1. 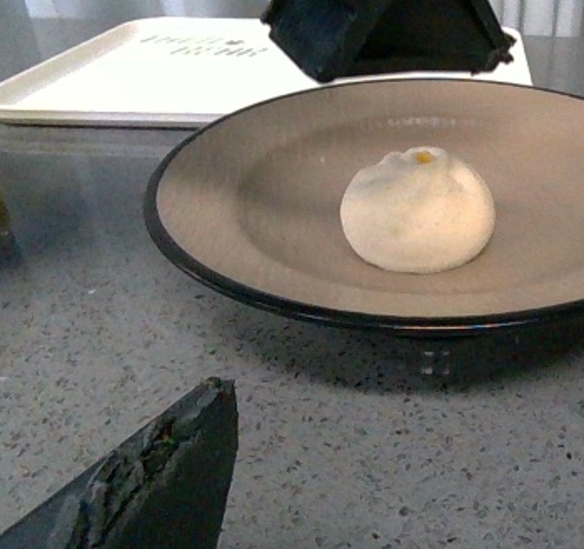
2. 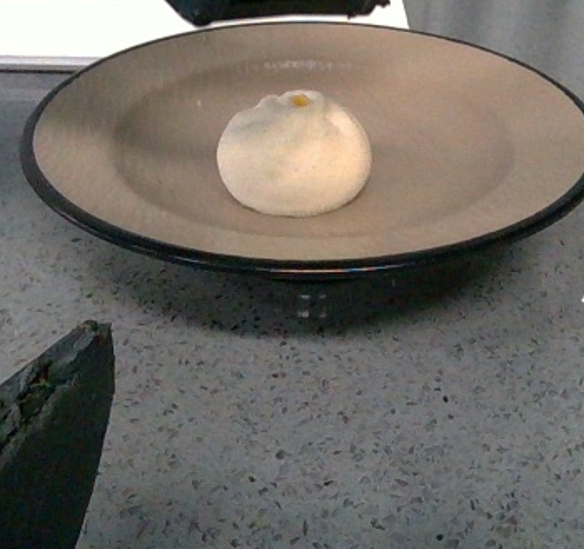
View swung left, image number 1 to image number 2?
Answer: No.
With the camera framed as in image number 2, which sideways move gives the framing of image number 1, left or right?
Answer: Left.
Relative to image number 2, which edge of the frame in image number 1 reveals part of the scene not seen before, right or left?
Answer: Left.
